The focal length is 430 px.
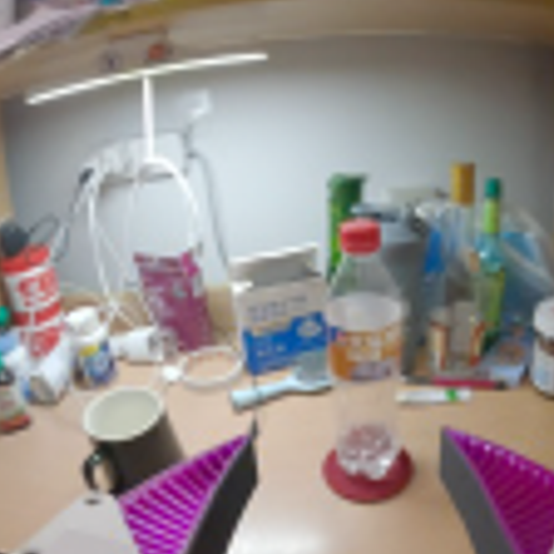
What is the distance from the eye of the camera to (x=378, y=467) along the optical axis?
35.6 centimetres

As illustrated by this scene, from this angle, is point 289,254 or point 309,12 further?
point 289,254

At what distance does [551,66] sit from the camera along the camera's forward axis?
0.626 meters

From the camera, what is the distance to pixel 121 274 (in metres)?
0.834

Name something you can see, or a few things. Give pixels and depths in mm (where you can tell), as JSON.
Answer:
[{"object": "shelf", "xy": [289, 17], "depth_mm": 417}, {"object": "strip light", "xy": [140, 76]}, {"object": "dark mug", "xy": [131, 437], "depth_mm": 367}, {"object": "blue label", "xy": [279, 323], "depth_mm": 585}]

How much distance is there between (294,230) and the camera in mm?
798

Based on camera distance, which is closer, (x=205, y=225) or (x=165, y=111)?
(x=165, y=111)

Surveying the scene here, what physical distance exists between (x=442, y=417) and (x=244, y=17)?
19.97 inches

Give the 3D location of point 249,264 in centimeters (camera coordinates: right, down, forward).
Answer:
(-3.6, -1.6, 56.6)

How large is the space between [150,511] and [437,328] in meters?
0.486

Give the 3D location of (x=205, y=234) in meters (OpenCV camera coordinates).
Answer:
(-0.138, -0.079, 0.816)

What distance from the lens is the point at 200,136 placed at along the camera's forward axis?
29.48 inches

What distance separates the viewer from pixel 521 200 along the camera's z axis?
28.81 inches

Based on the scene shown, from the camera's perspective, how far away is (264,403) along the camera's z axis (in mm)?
545

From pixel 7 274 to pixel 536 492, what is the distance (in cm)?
76.1

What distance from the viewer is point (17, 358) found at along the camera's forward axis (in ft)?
1.797

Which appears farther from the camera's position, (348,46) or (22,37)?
(348,46)

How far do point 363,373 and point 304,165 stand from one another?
0.514 meters
